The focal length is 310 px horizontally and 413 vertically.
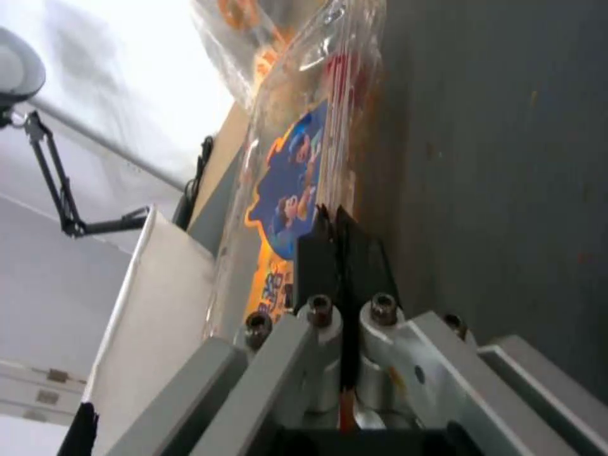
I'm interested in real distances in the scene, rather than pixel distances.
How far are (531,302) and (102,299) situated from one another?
1244 mm

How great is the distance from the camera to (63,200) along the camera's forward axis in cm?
80.8

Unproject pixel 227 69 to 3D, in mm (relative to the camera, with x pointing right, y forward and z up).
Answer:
(-71, 282, 109)

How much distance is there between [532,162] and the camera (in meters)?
0.11

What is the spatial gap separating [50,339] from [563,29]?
1210 millimetres

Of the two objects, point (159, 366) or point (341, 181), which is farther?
point (159, 366)

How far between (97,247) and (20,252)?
0.21m

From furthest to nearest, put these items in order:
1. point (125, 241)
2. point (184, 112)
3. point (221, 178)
point (125, 241) → point (184, 112) → point (221, 178)

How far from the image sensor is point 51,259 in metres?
1.02

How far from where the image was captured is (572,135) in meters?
0.10

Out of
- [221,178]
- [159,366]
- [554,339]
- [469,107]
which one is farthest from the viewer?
[221,178]

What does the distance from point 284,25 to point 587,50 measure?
0.23 metres

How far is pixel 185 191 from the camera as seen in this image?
0.82 metres

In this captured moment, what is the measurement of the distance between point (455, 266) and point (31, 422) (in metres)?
1.04

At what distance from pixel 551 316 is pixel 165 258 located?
29.1 cm

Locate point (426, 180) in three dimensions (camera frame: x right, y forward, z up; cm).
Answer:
(5.7, 14.7, 1.7)

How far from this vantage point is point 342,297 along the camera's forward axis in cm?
10.7

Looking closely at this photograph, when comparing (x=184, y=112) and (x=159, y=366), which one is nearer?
(x=159, y=366)

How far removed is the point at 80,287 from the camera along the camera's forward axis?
1.03 meters

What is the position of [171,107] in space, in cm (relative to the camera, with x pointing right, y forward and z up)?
(-34.5, 79.4, 23.6)

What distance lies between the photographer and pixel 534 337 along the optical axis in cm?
9.3

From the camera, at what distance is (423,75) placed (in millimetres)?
170
